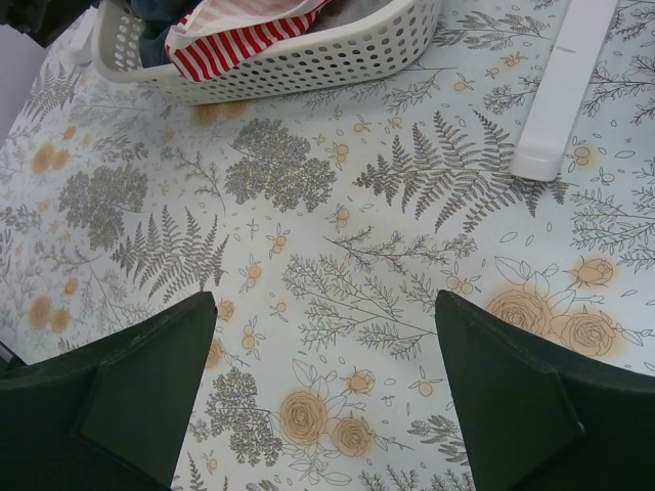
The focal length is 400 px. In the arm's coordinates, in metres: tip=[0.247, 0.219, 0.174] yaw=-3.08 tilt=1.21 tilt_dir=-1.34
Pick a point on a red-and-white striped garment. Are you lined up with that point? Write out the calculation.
Red-and-white striped garment: pixel (221, 33)
Spot straight below the gripper: (417, 338)
Error right in the image ≈ -0.095 m
Error up in the image ≈ 0.197 m
Image right, in the arm's axes = (cos(yaw), sin(yaw)) = (cos(-3.08), sin(-3.08)) = (-0.998, -0.062)
Image up, in the arm's axes = (-sin(yaw), cos(yaw)) = (0.062, -0.998)
Move = error right × image right + error up × image up = -0.095 × (-0.998, -0.062) + 0.197 × (0.062, -0.998) = (0.107, -0.191) m
New position = tip + move = (0.247, 0.219) + (0.107, -0.191) = (0.354, 0.028) m
Distance to move = √(0.107² + (-0.191)²) = 0.219 m
Lined up (within 0.02 m)? 0.219 ≥ 0.02, so no
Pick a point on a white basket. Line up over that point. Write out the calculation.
White basket: pixel (372, 48)
Spot straight below the gripper: (417, 338)
Error right in the image ≈ -0.008 m
Error up in the image ≈ 0.208 m
Image right, in the arm's axes = (cos(yaw), sin(yaw)) = (cos(-3.08), sin(-3.08)) = (-0.998, -0.062)
Image up, in the arm's axes = (-sin(yaw), cos(yaw)) = (0.062, -0.998)
Move = error right × image right + error up × image up = -0.008 × (-0.998, -0.062) + 0.208 × (0.062, -0.998) = (0.021, -0.207) m
New position = tip + move = (0.247, 0.219) + (0.021, -0.207) = (0.268, 0.012) m
Distance to move = √(0.021² + (-0.207)²) = 0.208 m
Lined up before moving (within 0.02 m)? 0.208 ≥ 0.02, so no
